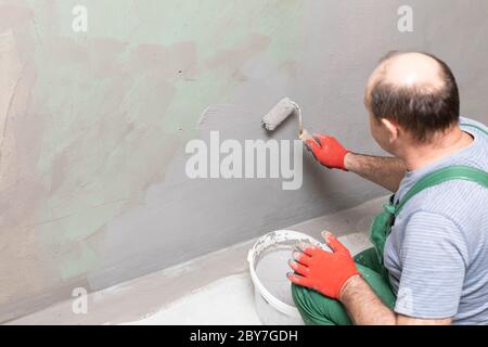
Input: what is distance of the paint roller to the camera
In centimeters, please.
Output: 291 centimetres.
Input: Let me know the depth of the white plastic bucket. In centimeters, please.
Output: Looks like 295 centimetres.
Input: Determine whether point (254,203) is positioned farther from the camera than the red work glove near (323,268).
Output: Yes
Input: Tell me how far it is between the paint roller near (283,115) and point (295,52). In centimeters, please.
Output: I get 22 centimetres.
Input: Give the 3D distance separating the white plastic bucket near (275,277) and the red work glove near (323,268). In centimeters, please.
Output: Straight line: 47 centimetres.
